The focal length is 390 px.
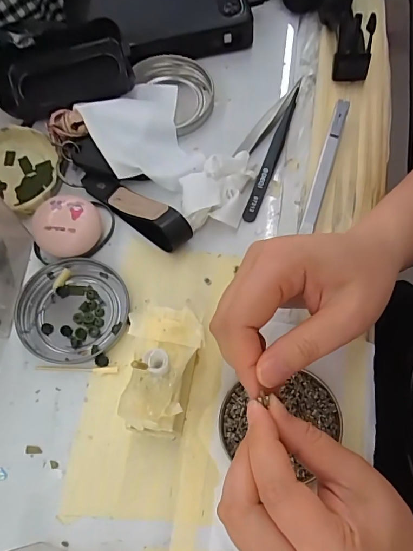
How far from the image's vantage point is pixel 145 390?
232 mm

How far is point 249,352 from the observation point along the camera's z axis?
180 millimetres

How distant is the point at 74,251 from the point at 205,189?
0.108 meters

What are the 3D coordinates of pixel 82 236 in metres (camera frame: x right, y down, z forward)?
(-0.087, -0.020, 0.307)

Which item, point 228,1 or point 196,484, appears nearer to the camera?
point 196,484

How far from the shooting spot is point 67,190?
337 millimetres

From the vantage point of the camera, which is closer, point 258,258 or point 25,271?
point 258,258

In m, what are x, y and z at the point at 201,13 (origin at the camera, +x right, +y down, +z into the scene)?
(0.001, -0.211, 0.393)

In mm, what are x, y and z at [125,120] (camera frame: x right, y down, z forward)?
(-61, -114, 357)

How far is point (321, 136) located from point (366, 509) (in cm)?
29.3

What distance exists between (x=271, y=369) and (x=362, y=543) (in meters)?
0.086

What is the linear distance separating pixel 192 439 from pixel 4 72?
33.7 cm

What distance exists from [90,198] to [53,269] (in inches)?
2.54

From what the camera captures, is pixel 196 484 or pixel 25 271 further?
pixel 25 271

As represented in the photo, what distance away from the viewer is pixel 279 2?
0.424 meters

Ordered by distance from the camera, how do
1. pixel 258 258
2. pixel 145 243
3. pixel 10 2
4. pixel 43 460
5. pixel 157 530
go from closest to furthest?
1. pixel 258 258
2. pixel 157 530
3. pixel 43 460
4. pixel 145 243
5. pixel 10 2

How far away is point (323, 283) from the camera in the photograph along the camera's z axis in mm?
193

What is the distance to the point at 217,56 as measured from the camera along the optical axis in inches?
15.91

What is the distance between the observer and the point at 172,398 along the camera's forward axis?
0.226 m

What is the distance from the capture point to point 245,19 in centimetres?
38.9

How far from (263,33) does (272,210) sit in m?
0.191

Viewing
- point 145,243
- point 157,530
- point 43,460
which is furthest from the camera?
point 145,243

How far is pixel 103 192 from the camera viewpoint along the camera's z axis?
341mm
